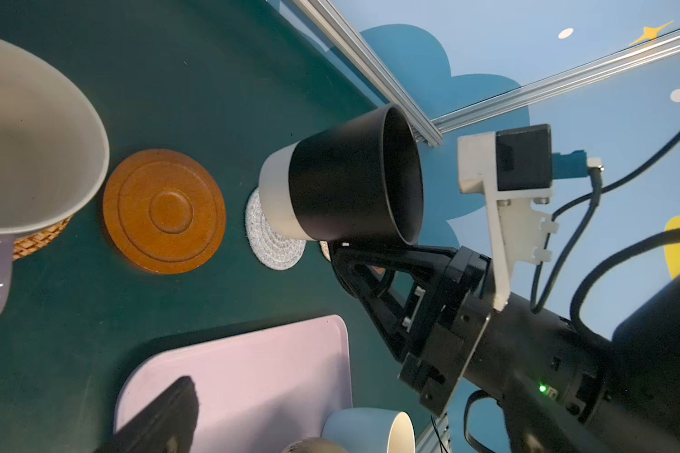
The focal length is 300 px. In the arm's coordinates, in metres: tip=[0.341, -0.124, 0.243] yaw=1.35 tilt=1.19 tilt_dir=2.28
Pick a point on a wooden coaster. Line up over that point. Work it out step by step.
Wooden coaster: at (163, 206)
Going straight down, the gripper lands at: (74, 362)
Offset right in the picture ~ 0.033 m
Offset up in the picture ~ 0.117 m
Picture right, in the arm's axes = (cos(yaw), sin(yaw)) = (cos(1.35), sin(1.35)) = (0.219, 0.976)
Picture up, in the arm's axes = (-sin(yaw), cos(yaw)) = (-0.976, 0.219)
Move = offset right * picture right + offset up * picture up = 0.033 * (0.219, 0.976) + 0.117 * (-0.976, 0.219) = (-0.107, 0.058) m
Target = tip + move = (0.341, -0.124) + (-0.107, 0.058) = (0.234, -0.066) m
Distance to move = sqrt((-0.107)**2 + 0.058**2) = 0.122 m
Lined up already (within 0.02 m)? 0.122 >= 0.02, so no
